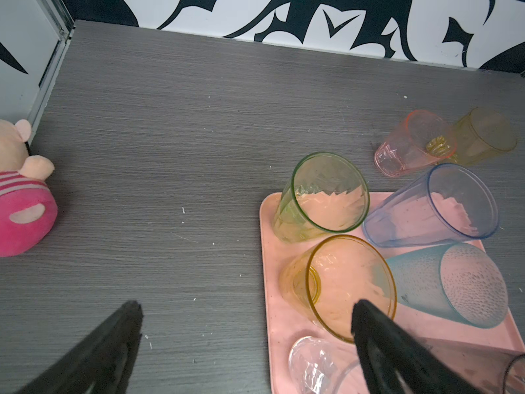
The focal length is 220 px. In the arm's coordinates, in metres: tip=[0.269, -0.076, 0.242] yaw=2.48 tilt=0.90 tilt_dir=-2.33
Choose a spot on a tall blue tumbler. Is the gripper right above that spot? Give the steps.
Tall blue tumbler: at (404, 218)
Spot straight below the gripper: (221, 304)
Gap right in the image ≈ 0.225 m
Gap up in the image ≈ 0.092 m
Image right, in the arm's axes = (cos(yaw), sin(yaw)) = (cos(2.48), sin(2.48)) = (-0.789, 0.614)
Image up, in the arm's axes = (-sin(yaw), cos(yaw)) = (-0.614, -0.789)
Move = gap right × image right + gap up × image up = 0.225 × (-0.789, 0.614) + 0.092 × (-0.614, -0.789) = (-0.234, 0.066) m
Target = tip + move = (0.269, -0.076) + (-0.234, 0.066) = (0.035, -0.010) m
Length of the move = √((-0.234)² + 0.066²) = 0.243 m
Lined up (within 0.02 m)? 0.243 ≥ 0.02, so no
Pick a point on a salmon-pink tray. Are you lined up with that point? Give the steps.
Salmon-pink tray: at (288, 326)
Spot straight below the gripper: (221, 304)
Gap right in the image ≈ 0.091 m
Gap up in the image ≈ -0.026 m
Image right, in the arm's axes = (cos(yaw), sin(yaw)) = (cos(2.48), sin(2.48)) = (-0.789, 0.614)
Image up, in the arm's axes = (-sin(yaw), cos(yaw)) = (-0.614, -0.789)
Move = gap right × image right + gap up × image up = 0.091 × (-0.789, 0.614) + (-0.026) × (-0.614, -0.789) = (-0.056, 0.076) m
Target = tip + move = (0.269, -0.076) + (-0.056, 0.076) = (0.213, 0.000) m
Length of the move = √((-0.056)² + 0.076²) = 0.094 m
Lined up (within 0.02 m)? 0.094 ≥ 0.02, so no
